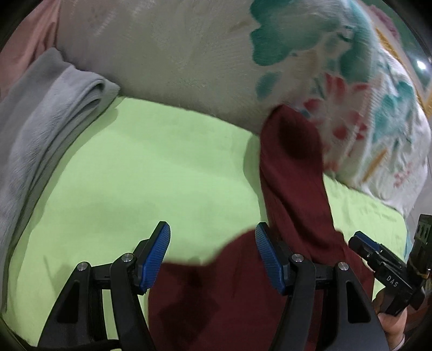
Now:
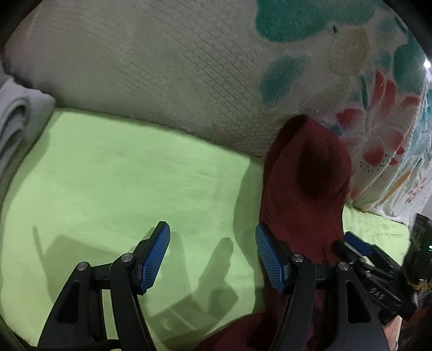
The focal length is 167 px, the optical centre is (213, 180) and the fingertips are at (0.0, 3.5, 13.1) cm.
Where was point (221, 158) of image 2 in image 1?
[233, 135]
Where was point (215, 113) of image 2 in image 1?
[230, 104]
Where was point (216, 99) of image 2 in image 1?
[230, 96]
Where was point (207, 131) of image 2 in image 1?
[225, 116]
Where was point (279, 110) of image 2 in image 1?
[267, 102]
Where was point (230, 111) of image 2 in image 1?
[239, 103]
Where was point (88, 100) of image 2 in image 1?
[143, 90]
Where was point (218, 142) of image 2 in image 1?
[232, 123]
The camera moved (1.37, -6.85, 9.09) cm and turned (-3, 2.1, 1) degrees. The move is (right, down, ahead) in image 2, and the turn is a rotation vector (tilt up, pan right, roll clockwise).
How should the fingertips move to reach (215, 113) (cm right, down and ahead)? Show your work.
Match in image 1: (230, 104)
Lens distortion: too large to triangulate
Depth by eye ≈ 13.7 cm
Right of the camera ≈ 0.2 cm
Down from the camera ≈ -5.8 cm
Offset = (right, down, depth) − fingertips = (0.2, -5.8, 13.7) − (0.0, 3.5, 13.1) = (0.2, -9.3, 0.6) cm
If I closed now, would that point be between the fingertips? no
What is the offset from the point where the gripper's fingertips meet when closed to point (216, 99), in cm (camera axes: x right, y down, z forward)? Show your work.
Match in image 1: (230, 96)
Lens distortion: too large to triangulate
Depth by eye ≈ 12.5 cm
Right of the camera ≈ 0.3 cm
Down from the camera ≈ -6.6 cm
Offset = (right, down, depth) − fingertips = (0.3, -6.6, 12.5) − (0.0, 3.5, 13.1) = (0.3, -10.1, -0.6) cm
If I closed now, would that point be between the fingertips? no
